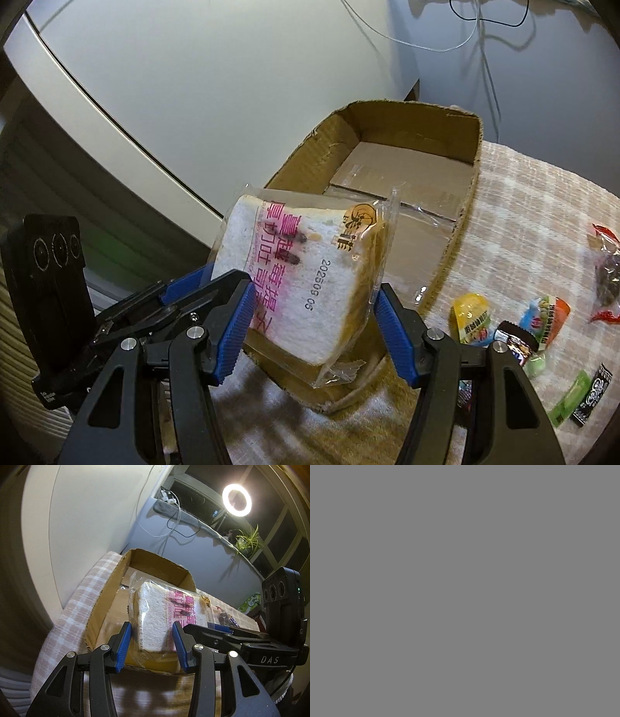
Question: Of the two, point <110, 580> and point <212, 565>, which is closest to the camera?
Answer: point <110, 580>

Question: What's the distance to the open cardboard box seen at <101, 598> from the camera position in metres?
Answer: 0.157

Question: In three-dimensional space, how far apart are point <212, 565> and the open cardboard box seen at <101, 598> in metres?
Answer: 0.793

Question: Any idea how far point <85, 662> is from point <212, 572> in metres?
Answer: 0.884

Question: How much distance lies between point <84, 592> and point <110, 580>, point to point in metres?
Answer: 0.079

